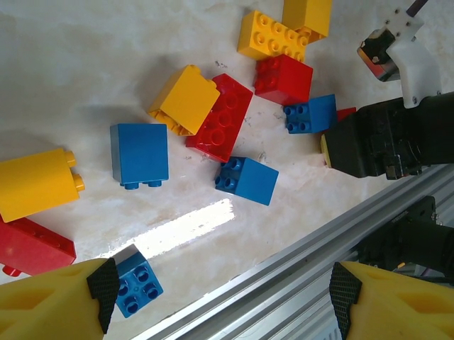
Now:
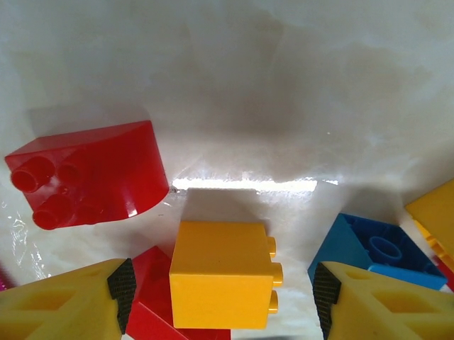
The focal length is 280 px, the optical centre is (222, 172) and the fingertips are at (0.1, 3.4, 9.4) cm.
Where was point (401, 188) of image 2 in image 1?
[137, 101]
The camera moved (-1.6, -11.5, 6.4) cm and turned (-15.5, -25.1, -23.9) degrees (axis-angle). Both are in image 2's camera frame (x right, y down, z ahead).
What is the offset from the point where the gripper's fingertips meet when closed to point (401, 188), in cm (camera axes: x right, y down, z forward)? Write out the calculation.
Same point in image 1: (137, 101)
Lens distortion: small
With the camera's turn undone = (137, 101) rotated by (15.5, 25.1, 23.9) degrees = (314, 9)
Shift in y = 9 - 188 = -179 px
Pixels from centre = 9 - 172 = -163 px
Depth = (focal length · move down - pixels from centre · move ahead) / shift = (280 · (-11.5) - (-163) · 6.4) / (-179) = (-3220 - (-1043.2)) / (-179) = -2176.8 / (-179) = 12.2 cm
Right of the camera = (x - centre x) · depth / focal length = (401 - 222) · 12.2 / 280 = 7.8 cm
Down from the camera = (y - centre y) · depth / focal length = (188 - 172) · 12.2 / 280 = 0.7 cm
Offset = (right, down, depth) - fingertips = (7.8, 0.7, 12.2) - (0.1, 3.4, 9.4) = (7.7, -2.7, 2.8) cm
If I closed now, would that point be between the fingertips? no
